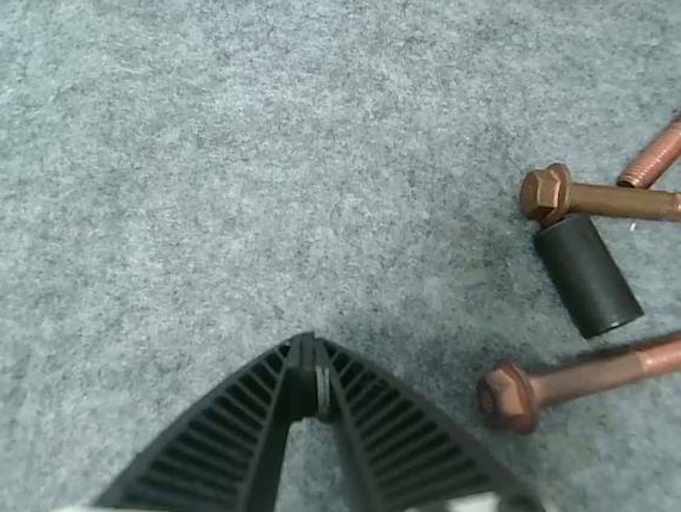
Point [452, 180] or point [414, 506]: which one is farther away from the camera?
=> Of point [452, 180] and point [414, 506], the camera is farther from point [452, 180].
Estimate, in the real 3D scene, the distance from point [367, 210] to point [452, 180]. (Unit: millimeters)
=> As the crow flies, point [367, 210] to point [452, 180] is 32 millimeters.
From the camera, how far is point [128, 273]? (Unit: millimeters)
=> The distance between the lens and point [128, 273] is 170 millimeters.
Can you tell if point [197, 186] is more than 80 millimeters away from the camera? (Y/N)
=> Y
